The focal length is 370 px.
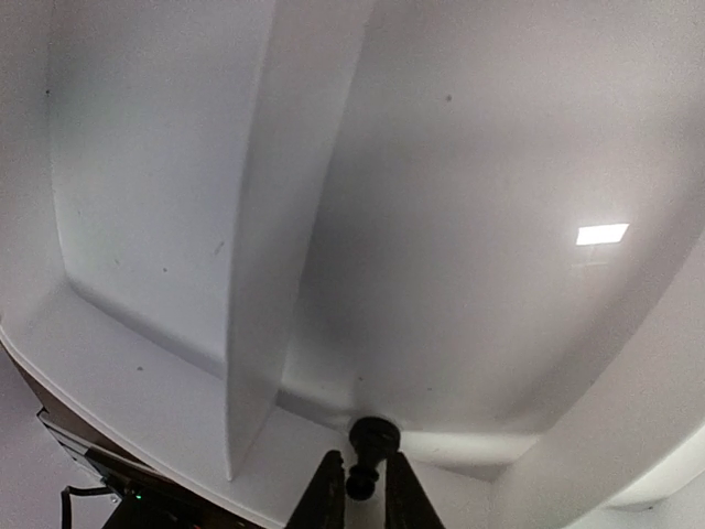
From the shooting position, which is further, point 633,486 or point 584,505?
point 633,486

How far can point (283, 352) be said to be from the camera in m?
0.094

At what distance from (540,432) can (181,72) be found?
128mm

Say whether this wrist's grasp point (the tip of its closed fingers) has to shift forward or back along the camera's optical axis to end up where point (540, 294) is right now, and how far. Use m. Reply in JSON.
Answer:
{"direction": "back", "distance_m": 0.023}

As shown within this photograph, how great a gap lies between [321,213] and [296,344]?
3.8 centimetres

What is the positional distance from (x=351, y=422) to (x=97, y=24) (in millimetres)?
134

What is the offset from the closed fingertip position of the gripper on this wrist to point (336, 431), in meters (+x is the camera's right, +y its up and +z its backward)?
(-0.009, 0.004, -0.017)

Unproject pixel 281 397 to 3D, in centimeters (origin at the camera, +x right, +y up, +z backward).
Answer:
(-2.5, -3.8, -10.9)

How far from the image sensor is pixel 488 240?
0.224 feet

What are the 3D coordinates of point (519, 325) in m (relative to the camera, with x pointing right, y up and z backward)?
(0.034, -0.011, -0.075)

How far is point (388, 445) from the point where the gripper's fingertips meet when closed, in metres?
0.010

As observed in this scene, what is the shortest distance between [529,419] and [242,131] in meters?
0.099

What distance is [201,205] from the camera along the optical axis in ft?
0.270

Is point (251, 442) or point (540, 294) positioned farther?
point (251, 442)

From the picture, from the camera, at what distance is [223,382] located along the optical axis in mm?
114

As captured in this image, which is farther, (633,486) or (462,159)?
(633,486)

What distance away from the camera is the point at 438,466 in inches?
4.22

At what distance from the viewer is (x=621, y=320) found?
2.65 inches

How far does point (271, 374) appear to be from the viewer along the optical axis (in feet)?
0.305

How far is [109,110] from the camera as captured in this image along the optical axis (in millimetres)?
76

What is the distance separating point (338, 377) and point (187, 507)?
198 millimetres

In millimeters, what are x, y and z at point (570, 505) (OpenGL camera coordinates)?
(51, -56, -69)

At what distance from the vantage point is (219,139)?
73 mm

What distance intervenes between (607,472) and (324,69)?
0.321 ft

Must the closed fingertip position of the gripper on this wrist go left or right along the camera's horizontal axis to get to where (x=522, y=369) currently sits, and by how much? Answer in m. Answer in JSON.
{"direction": "right", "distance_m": 0.037}
